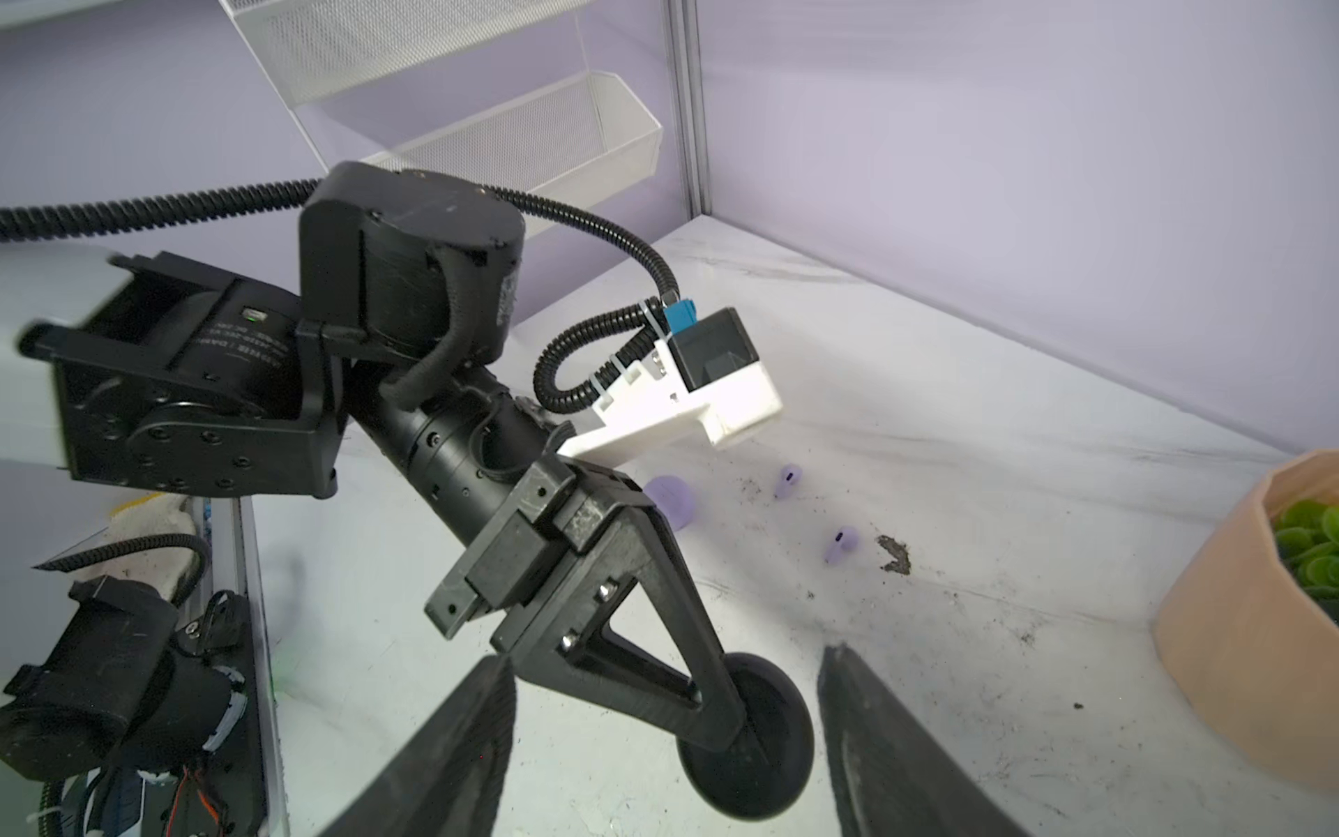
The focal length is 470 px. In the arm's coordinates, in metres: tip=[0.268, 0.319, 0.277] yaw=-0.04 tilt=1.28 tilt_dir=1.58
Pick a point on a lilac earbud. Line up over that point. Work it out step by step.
Lilac earbud: pixel (792, 472)
Going straight down, the gripper lands at: (705, 782)
Offset right in the image ~ 0.081 m
Offset up in the image ~ 0.227 m
Image right, in the arm's axes = (cos(yaw), sin(yaw)) = (cos(-0.04), sin(-0.04)) = (0.999, -0.040)
Image up, in the arm's axes = (-sin(yaw), cos(yaw)) = (0.040, 0.999)
Move = offset right * image right + offset up * image up = 0.081 * (0.999, -0.040) + 0.227 * (0.040, 0.999) = (0.090, 0.224) m
Target = tip + move = (0.268, 0.319) + (0.090, 0.224) = (0.358, 0.543) m
Distance to move = sqrt(0.090**2 + 0.224**2) = 0.241 m
Lined up to begin with (within 0.02 m)? 0.241 >= 0.02, so no
